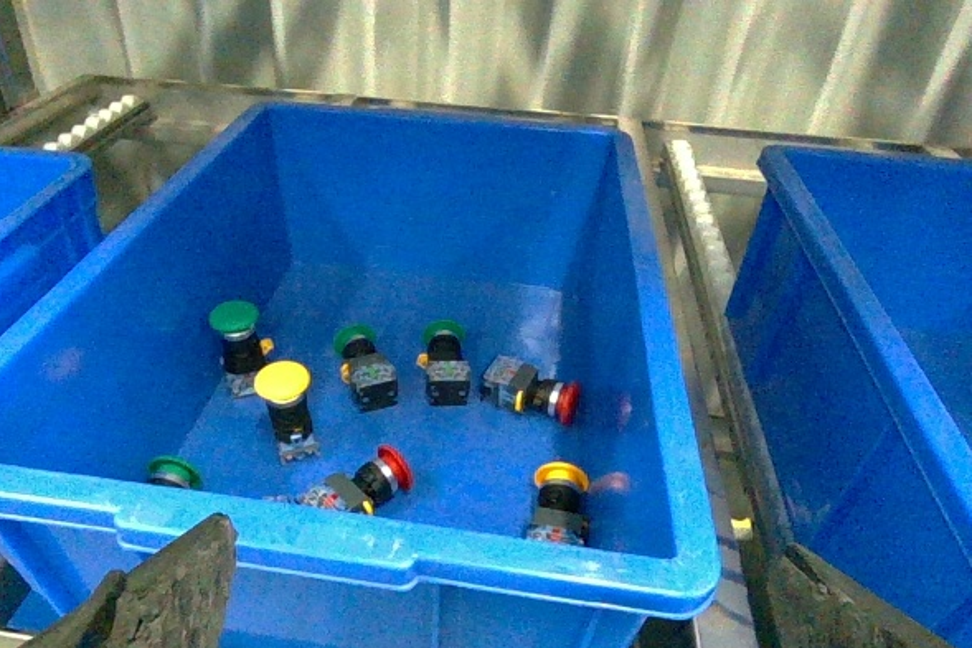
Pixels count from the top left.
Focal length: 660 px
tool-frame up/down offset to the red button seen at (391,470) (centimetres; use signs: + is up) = -20.6
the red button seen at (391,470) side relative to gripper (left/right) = left
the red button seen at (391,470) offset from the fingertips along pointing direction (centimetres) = 30.4
